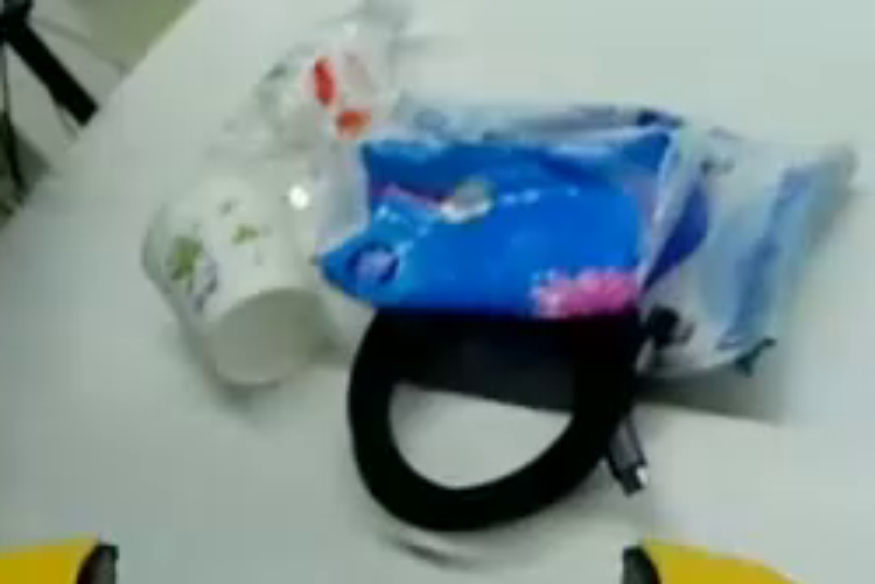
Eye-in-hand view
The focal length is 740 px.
Q: How long is the white paper cup physically?
A: About 0.094m.
Q: Find the true width of the white paper cup.
A: About 0.061m.
